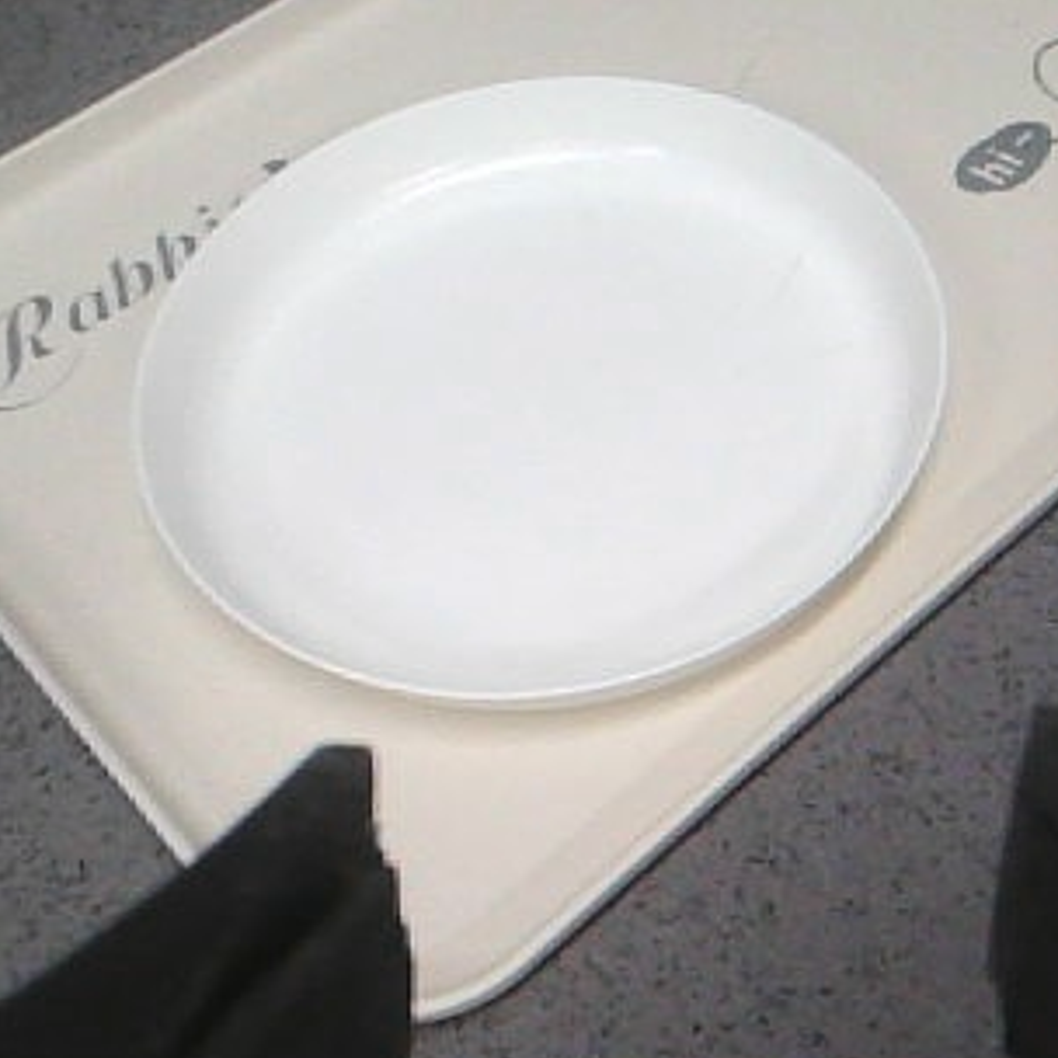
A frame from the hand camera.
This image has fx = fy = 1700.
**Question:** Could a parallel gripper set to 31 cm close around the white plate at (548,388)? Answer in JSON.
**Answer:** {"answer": true}

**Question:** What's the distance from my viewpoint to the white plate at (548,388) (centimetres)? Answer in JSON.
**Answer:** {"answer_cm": 40.1}

